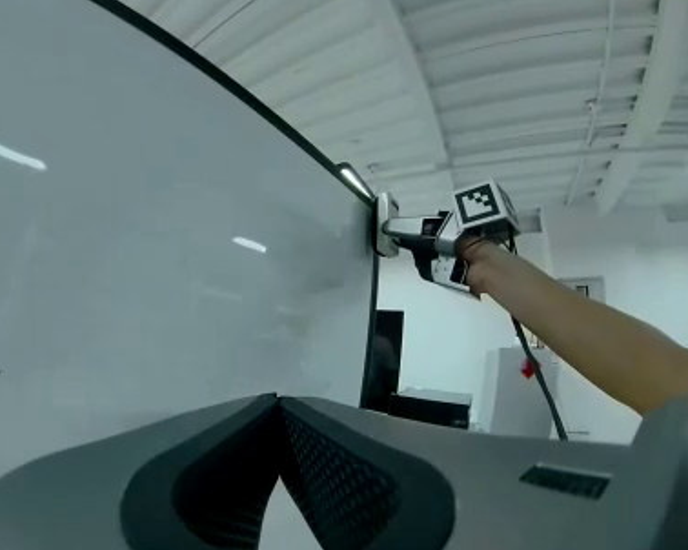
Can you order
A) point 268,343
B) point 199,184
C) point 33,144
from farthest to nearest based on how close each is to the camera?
point 268,343 > point 199,184 > point 33,144

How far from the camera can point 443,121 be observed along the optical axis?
179.1cm

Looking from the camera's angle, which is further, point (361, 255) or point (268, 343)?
point (361, 255)

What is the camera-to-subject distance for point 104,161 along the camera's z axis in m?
0.160

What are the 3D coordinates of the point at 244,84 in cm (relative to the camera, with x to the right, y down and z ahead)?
(-60.1, -125.3, 147.9)

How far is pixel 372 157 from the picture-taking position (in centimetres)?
225.7

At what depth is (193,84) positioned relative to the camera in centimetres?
22.8

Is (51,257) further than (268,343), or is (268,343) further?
(268,343)

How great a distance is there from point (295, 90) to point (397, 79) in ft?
2.143

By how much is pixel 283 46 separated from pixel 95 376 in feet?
5.715

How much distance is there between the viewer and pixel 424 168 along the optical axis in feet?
7.703

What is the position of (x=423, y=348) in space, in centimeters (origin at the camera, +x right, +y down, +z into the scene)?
(82.9, 76.1, 288.9)

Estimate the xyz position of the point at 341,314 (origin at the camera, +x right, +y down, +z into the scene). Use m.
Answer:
(-0.003, 0.061, 0.436)

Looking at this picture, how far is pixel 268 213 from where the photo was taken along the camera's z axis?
317mm

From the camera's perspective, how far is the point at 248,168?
0.292 meters

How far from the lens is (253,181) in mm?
299

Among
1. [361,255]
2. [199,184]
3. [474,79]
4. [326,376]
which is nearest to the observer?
[199,184]

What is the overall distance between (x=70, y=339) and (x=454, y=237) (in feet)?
1.448

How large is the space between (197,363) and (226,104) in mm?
289

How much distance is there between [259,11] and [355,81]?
70.0cm

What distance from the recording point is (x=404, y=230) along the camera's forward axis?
45.0 centimetres

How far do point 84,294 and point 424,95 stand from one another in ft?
5.697

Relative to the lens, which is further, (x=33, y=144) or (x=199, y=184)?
(x=199, y=184)
